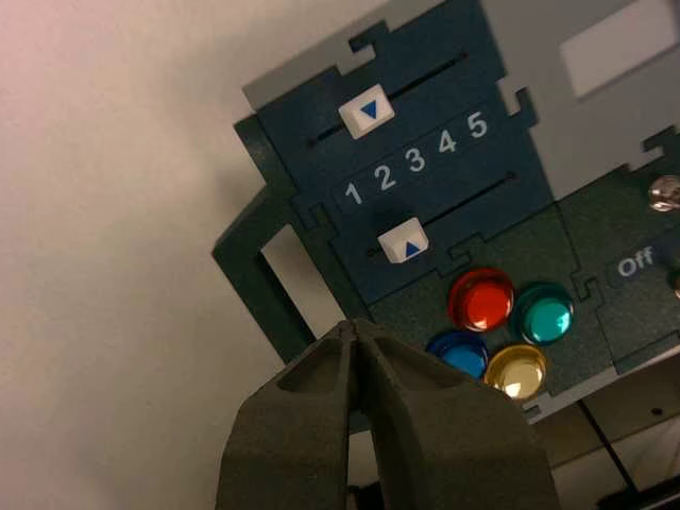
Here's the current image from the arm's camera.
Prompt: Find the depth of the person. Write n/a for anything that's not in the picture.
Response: n/a

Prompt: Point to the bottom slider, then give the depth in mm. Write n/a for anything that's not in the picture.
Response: x=403, y=241, 194 mm

